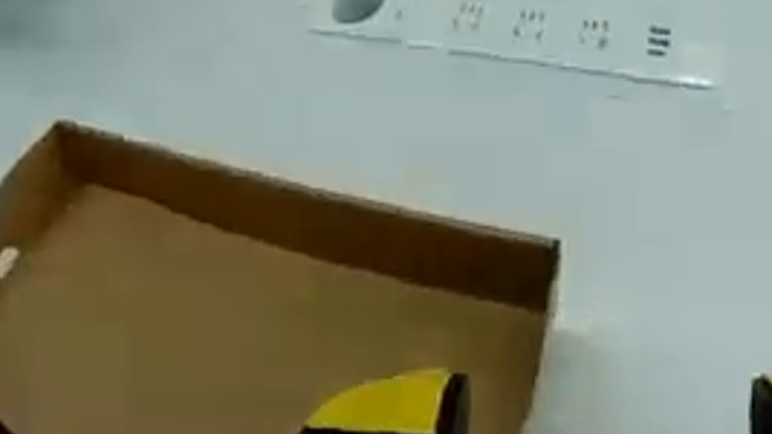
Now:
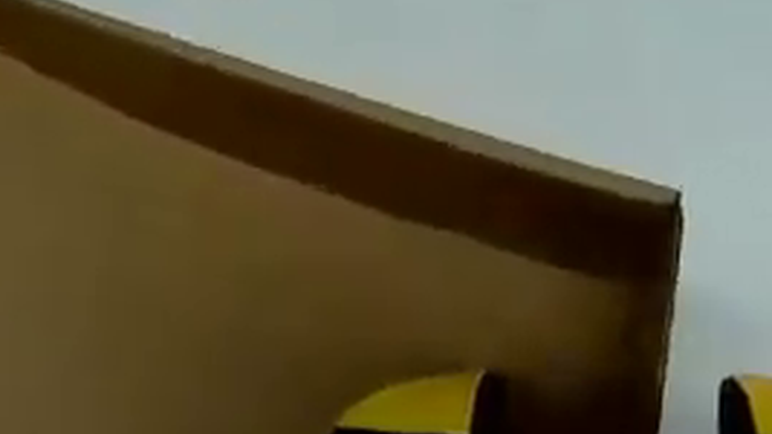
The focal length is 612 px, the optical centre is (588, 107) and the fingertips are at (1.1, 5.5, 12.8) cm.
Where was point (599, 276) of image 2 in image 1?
[531, 311]
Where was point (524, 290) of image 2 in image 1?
[490, 318]
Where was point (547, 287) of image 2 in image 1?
[505, 320]
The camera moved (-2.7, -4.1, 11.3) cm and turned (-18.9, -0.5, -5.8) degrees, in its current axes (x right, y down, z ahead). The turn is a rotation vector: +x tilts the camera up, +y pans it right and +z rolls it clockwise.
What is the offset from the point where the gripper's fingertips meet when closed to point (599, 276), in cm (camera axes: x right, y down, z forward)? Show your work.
Match in image 1: (531, 311)
Lens distortion: small
Corrected for the turn = (531, 311) rotated by (18.9, 0.5, 5.8) degrees = (530, 96)
Shift in y = 96 - 276 = -180 px
Pixels from centre = 96 - 107 = -11 px
Depth = (focal length × move down - pixels from centre × move ahead) / shift = (612 × (-4.1) - (-11) × 11.3) / (-180) = (-2509.2 - (-124.3)) / (-180) = -2384.9 / (-180) = 13.2 cm
Right of the camera = (x - centre x) × depth / focal length = (599 - 588) × 13.2 / 612 = 0.2 cm
Down from the camera = (y - centre y) × depth / focal length = (276 - 107) × 13.2 / 612 = 3.6 cm
Offset = (right, down, depth) - fingertips = (0.2, 3.6, 13.2) - (1.1, 5.5, 12.8) = (-0.9, -1.9, 0.4) cm
Would closing now pinch that exact spot? maybe
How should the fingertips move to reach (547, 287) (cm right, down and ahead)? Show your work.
Match in image 1: (505, 320)
Lens distortion: small
Corrected for the turn = (505, 320) rotated by (18.9, 0.5, 5.8) degrees = (505, 102)
Shift in y = 102 - 287 = -185 px
Pixels from centre = 102 - 107 = -5 px
Depth = (focal length × move down - pixels from centre × move ahead) / shift = (612 × (-4.1) - (-5) × 11.3) / (-185) = (-2509.2 - (-56.5)) / (-185) = -2452.7 / (-185) = 13.3 cm
Right of the camera = (x - centre x) × depth / focal length = (547 - 588) × 13.3 / 612 = -0.9 cm
Down from the camera = (y - centre y) × depth / focal length = (287 - 107) × 13.3 / 612 = 3.9 cm
Offset = (right, down, depth) - fingertips = (-0.9, 3.9, 13.3) - (1.1, 5.5, 12.8) = (-2.0, -1.6, 0.5) cm
Would closing now pinch that exact spot? maybe
